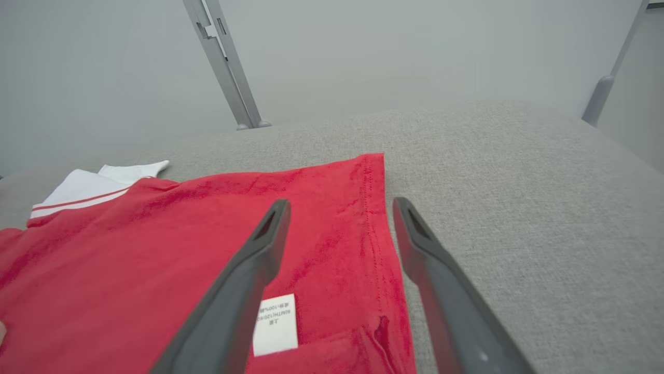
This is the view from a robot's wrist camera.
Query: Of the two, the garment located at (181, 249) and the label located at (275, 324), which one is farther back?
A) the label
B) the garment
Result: B) the garment
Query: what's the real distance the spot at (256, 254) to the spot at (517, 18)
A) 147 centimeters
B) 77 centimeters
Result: B) 77 centimeters
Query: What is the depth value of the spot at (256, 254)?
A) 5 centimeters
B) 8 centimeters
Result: B) 8 centimeters
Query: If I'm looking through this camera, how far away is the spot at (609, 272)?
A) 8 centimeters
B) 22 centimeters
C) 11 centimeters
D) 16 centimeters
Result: D) 16 centimeters
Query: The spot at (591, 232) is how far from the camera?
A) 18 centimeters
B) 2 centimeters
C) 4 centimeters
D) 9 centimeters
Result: A) 18 centimeters
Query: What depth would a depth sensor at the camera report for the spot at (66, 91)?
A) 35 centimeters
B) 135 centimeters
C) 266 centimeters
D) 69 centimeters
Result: D) 69 centimeters
